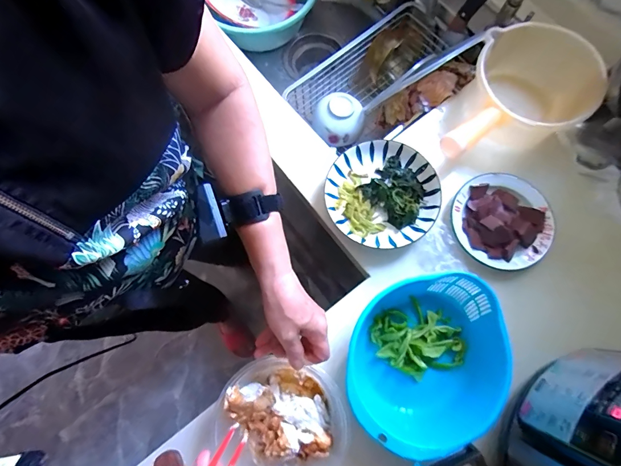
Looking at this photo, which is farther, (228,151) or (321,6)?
(321,6)

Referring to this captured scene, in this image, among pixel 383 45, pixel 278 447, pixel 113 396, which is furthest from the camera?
pixel 113 396

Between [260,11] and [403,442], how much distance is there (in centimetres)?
100.2

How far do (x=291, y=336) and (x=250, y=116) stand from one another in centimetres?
25.4

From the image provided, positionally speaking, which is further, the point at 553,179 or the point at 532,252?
the point at 553,179

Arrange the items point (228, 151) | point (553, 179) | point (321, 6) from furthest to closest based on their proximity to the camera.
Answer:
point (321, 6) → point (553, 179) → point (228, 151)

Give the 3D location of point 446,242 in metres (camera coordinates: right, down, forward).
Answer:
(0.215, 0.016, 0.532)

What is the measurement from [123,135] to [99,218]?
2.66 inches

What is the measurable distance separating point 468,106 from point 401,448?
51.9cm

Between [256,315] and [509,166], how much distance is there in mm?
1056

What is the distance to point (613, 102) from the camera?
498mm

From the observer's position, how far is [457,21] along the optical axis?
66.5 centimetres

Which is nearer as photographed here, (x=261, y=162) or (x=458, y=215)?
(x=261, y=162)

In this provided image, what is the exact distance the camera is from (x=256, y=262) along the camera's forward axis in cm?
40.1

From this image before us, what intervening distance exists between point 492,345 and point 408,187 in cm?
25.8

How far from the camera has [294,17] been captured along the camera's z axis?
2.890 ft

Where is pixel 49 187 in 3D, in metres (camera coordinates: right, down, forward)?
(-0.172, -0.030, 0.222)

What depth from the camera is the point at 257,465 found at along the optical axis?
0.45 metres

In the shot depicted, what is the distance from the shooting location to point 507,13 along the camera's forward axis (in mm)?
622

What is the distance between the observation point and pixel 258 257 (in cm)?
39.8

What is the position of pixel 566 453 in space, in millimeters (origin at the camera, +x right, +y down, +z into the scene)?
(249, 215, 330)

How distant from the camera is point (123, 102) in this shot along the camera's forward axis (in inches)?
9.15

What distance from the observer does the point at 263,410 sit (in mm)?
449
